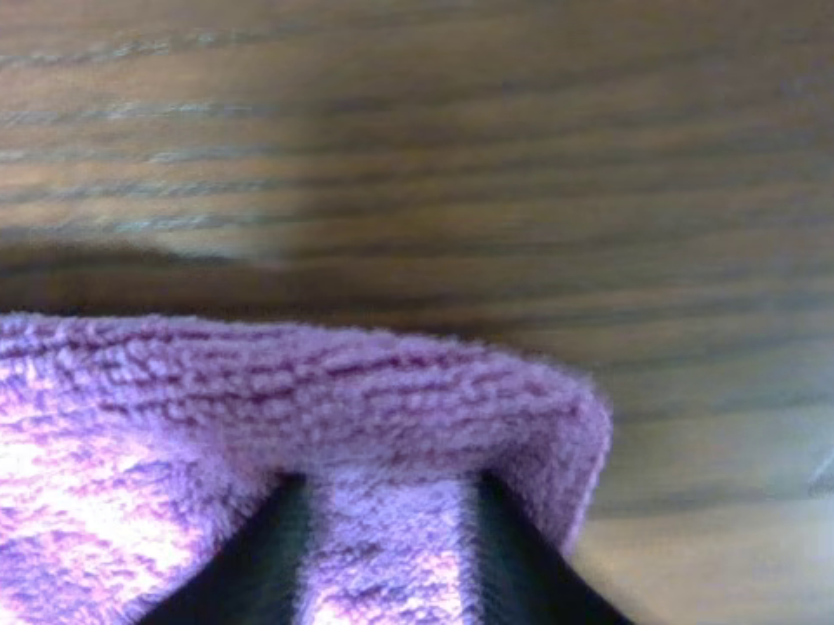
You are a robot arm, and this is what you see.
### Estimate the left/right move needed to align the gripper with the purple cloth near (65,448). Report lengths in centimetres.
left by 5

